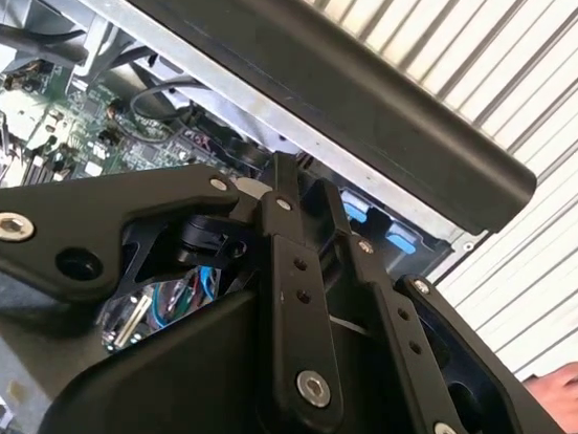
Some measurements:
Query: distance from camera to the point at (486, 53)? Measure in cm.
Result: 30.4 centimeters
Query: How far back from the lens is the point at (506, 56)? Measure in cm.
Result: 30.3 centimeters
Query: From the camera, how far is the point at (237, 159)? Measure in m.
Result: 0.351 meters
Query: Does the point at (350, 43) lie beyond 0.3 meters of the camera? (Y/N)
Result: N
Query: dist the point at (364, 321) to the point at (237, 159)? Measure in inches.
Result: 10.7 inches
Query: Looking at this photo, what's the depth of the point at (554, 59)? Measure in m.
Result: 0.302 meters
